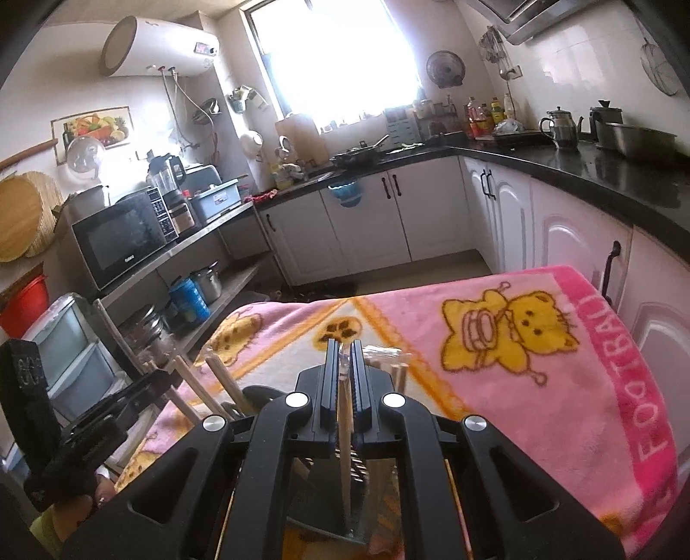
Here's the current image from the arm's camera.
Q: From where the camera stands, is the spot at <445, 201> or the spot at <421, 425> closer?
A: spot at <421, 425>
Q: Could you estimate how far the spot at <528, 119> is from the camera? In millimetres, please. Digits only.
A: 1052
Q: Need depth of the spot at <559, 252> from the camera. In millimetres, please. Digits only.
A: 467
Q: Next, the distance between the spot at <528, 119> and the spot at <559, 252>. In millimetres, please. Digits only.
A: 1236
